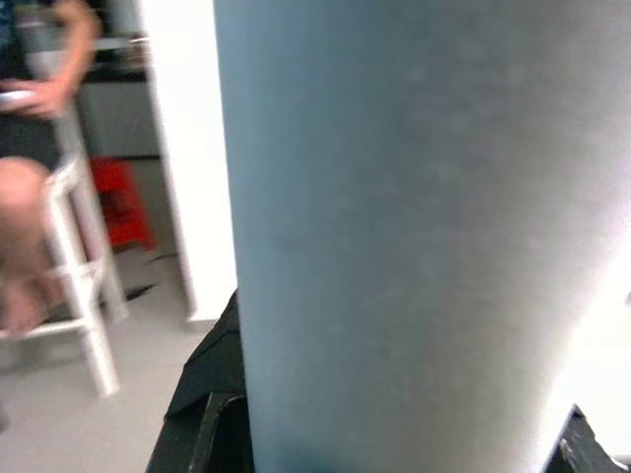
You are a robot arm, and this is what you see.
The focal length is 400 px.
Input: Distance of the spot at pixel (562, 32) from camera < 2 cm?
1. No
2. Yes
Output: 1.
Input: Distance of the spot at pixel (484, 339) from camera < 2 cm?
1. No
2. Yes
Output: 1.
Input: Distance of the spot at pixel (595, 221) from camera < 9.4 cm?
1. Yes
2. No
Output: 1.
